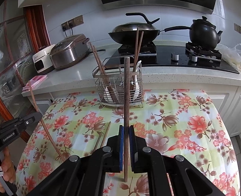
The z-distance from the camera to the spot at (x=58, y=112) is 45.8 cm.
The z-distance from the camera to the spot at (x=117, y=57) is 56.5 cm.
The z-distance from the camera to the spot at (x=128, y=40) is 50.0 cm.
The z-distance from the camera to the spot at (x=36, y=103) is 68.4 cm.
